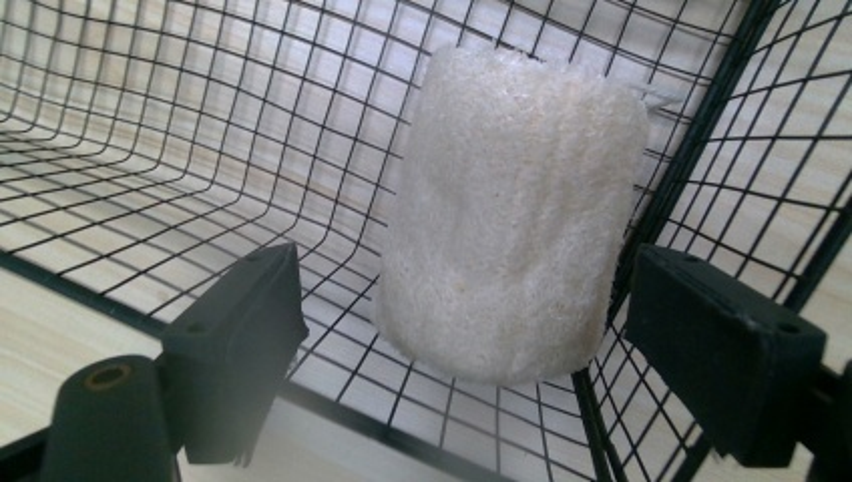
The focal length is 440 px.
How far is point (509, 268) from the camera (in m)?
0.099
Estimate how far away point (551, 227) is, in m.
0.098
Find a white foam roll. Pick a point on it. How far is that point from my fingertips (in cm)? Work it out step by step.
Where the fingertips would meet: at (459, 266), depth ≈ 11.2 cm
White foam roll: at (513, 215), depth ≈ 9.8 cm
Ahead = object depth - fingertip depth = 9.8 - 11.2 = -1.4 cm
Right of the fingertips ≈ 1.1 cm
Down from the fingertips ≈ -1.2 cm
Straight-line distance = √(ahead² + right² + down²) = √((-1.4)² + 1.1² + (-1.2)²) = 2.1 cm
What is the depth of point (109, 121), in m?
0.187
